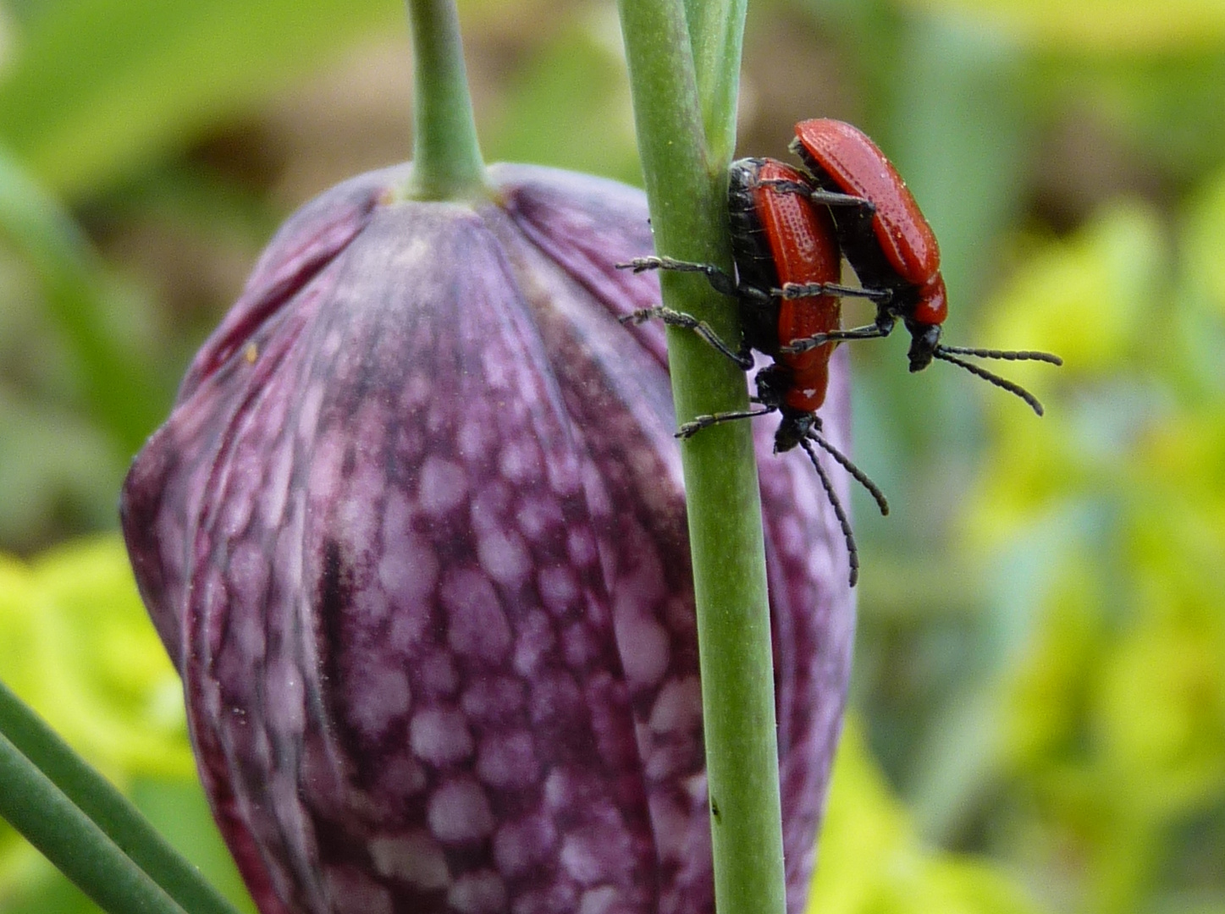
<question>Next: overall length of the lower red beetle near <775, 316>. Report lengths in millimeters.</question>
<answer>11</answer>
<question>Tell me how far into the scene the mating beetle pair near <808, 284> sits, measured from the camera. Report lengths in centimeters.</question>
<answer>6.5</answer>
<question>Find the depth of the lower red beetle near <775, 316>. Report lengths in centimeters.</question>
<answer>6.5</answer>
